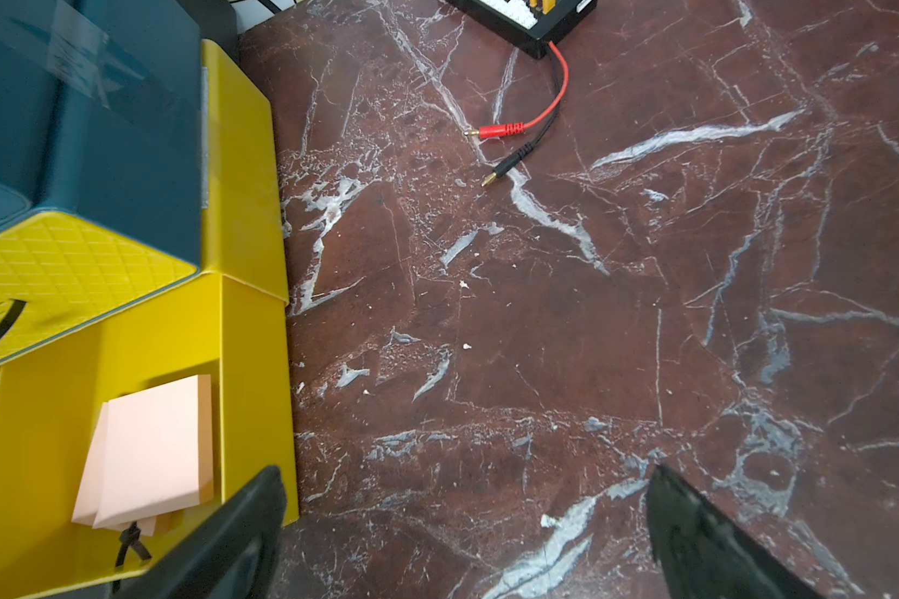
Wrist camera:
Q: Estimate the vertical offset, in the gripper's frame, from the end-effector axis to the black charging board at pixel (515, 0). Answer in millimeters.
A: up: 143
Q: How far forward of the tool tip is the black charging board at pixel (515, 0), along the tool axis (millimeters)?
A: 302
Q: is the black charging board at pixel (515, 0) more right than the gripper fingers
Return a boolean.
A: true
